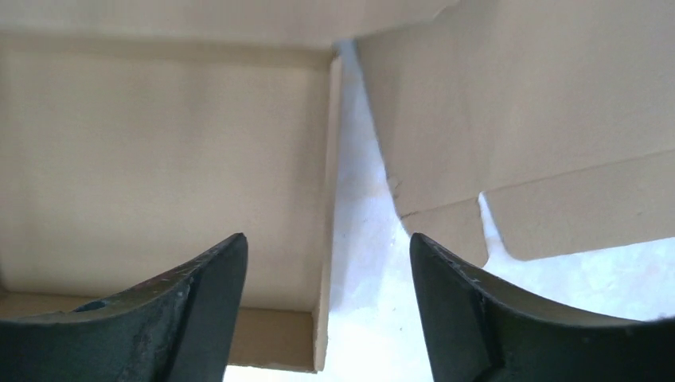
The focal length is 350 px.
[request] Fingertips: closer than 30 cm to the box near (169, 113)? True or false?
[reply] true
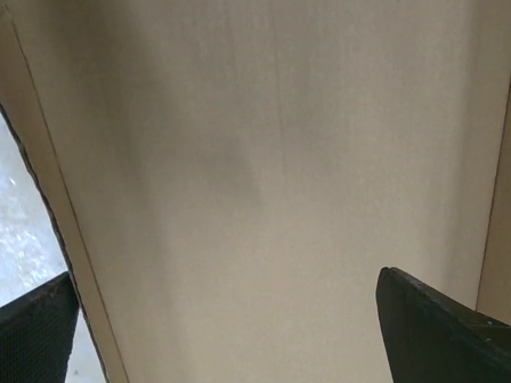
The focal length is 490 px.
[request] Fingertips: closer than 4.2 cm to the box near (254, 112)? True or false?
[reply] false
